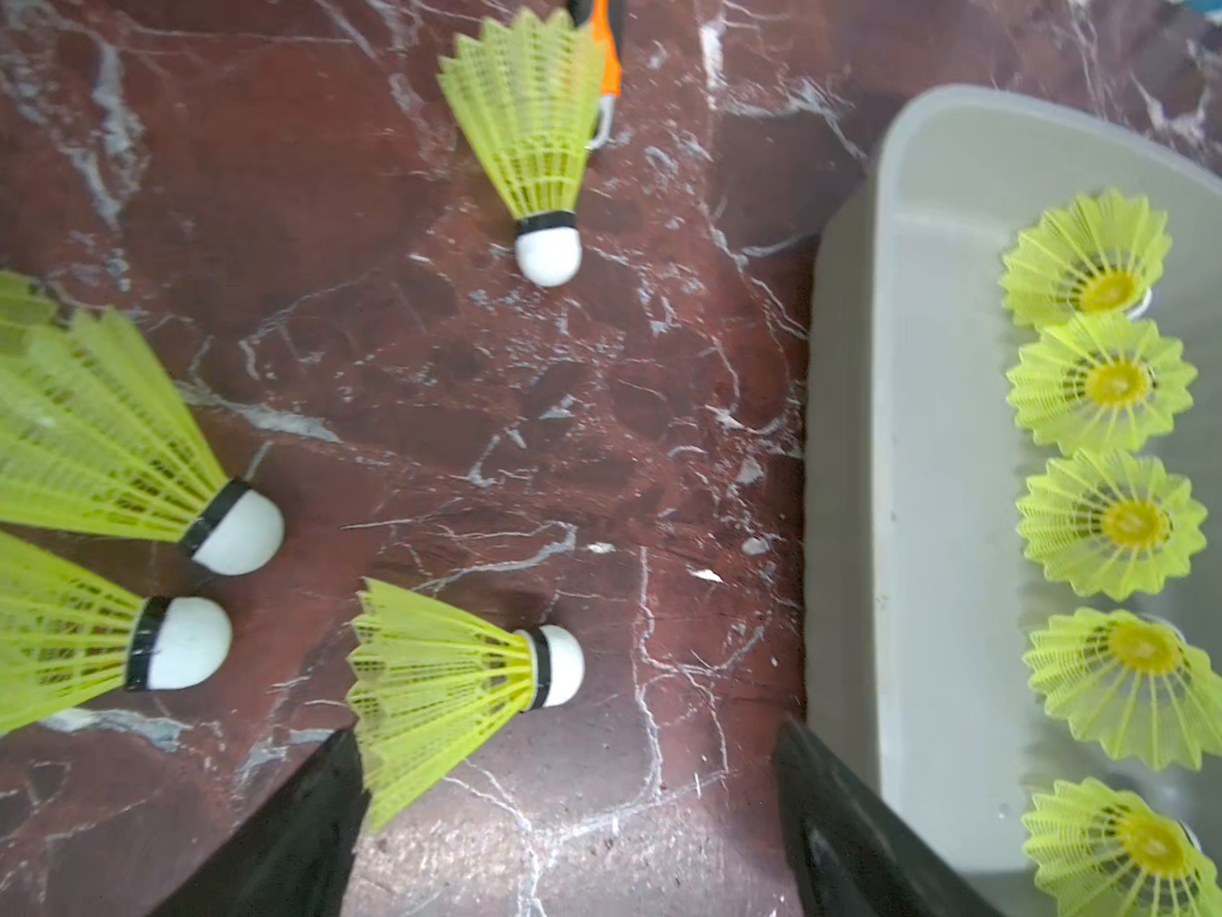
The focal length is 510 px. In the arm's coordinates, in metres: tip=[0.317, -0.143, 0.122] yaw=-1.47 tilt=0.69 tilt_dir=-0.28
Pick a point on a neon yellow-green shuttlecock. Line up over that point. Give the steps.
Neon yellow-green shuttlecock: pixel (1122, 861)
Where the gripper would land: (501, 662)
Offset right in the image ≈ 0.288 m
Offset up in the image ≈ -0.100 m
Image right, in the arm's axes = (cos(yaw), sin(yaw)) = (cos(-1.47), sin(-1.47)) = (0.101, -0.995)
Image up, in the arm's axes = (-sin(yaw), cos(yaw)) = (0.995, 0.101)
Move = offset right × image right + offset up × image up = 0.288 × (0.101, -0.995) + (-0.100) × (0.995, 0.101) = (-0.070, -0.297) m
Goal = tip + move = (0.317, -0.143) + (-0.070, -0.297) = (0.247, -0.440) m
Distance to move = √((-0.070)² + (-0.297)²) = 0.305 m
Lined up before the move (within 0.02 m)? 0.305 ≥ 0.02, so no
